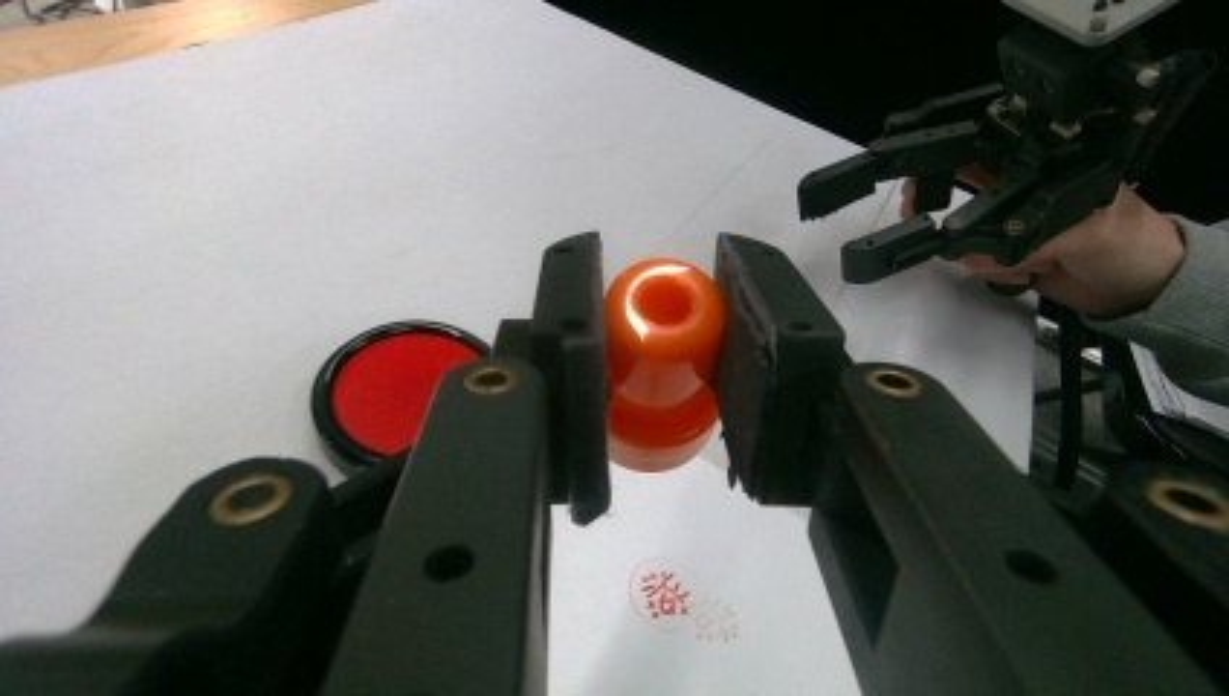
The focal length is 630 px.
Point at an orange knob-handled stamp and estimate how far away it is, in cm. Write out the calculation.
Location: (662, 297)
Endpoints: (665, 259), (665, 468)
Size in the image = 468 - 259 = 209 px
Real size: about 3.6 cm
Depth = focal length * real size / size in the image = 630 * 3.6 / 209 = 10.9 cm
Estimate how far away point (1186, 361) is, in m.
0.321
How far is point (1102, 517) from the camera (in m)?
0.062
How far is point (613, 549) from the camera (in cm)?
20.9
